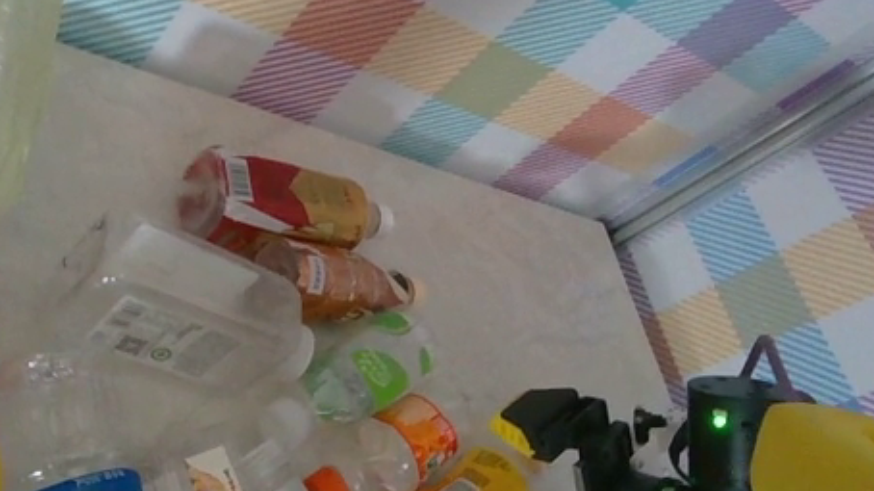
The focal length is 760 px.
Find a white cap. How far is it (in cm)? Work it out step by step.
Position in the image: (291, 418)
Endpoints: (270, 402), (306, 438)
Size in the image = √((306 - 270)² + (438 - 402)²) = 51 px
Real size ≈ 3.2 cm
Depth = focal length × real size / size in the image = 760 × 3.2 / 51 = 47.7 cm
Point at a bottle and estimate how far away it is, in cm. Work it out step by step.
Position in the image: (376, 364)
Endpoints: (346, 339), (395, 401)
Size in the image = √((395 - 346)² + (401 - 339)²) = 79 px
Real size ≈ 5.6 cm
Depth = focal length × real size / size in the image = 760 × 5.6 / 79 = 53.9 cm
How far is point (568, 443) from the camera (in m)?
0.519
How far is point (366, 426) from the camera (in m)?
0.525
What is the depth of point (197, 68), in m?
0.654
